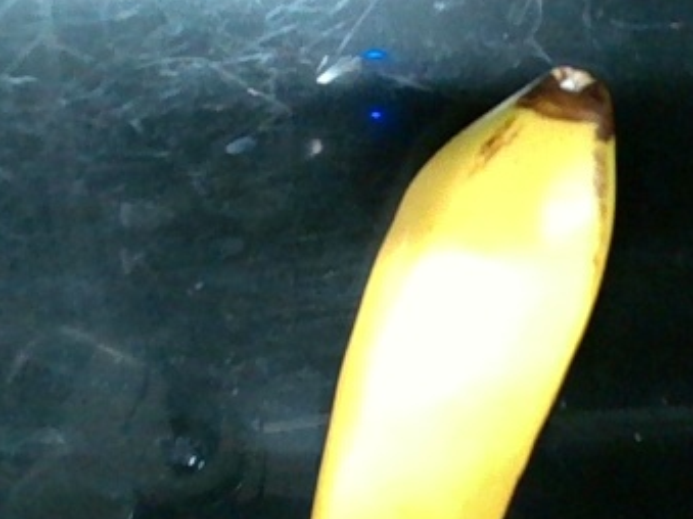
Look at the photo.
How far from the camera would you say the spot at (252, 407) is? Somewhere near 16.7 cm.
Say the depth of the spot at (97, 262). Looks like 15.9 cm.
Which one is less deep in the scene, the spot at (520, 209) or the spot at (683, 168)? That would be the spot at (520, 209).
